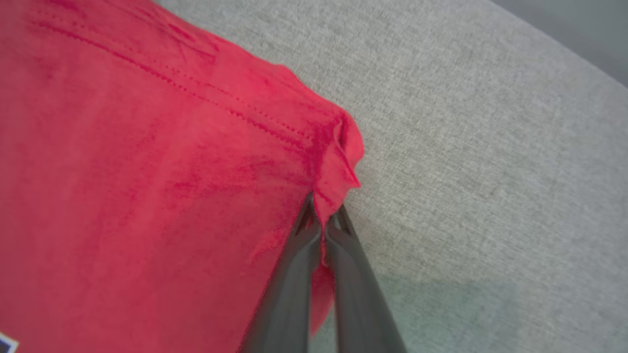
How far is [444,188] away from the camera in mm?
95

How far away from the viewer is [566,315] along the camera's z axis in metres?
0.100

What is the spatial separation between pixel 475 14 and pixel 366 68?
5.3 centimetres

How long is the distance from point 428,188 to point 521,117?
50 mm

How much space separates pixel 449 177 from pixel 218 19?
0.110 metres

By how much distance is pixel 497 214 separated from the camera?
0.316ft

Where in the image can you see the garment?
(147, 171)

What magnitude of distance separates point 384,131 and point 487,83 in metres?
0.048

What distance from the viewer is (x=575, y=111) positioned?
0.099 metres

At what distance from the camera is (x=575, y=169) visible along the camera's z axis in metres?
0.098

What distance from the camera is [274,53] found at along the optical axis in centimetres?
9.2

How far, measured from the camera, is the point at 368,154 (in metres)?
0.094

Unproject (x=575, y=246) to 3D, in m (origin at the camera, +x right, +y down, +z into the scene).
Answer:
(0.115, 0.031, 0.099)

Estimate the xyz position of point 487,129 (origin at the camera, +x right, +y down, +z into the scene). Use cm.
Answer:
(7.0, -1.8, 9.5)

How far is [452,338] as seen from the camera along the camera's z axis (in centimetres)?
9.9
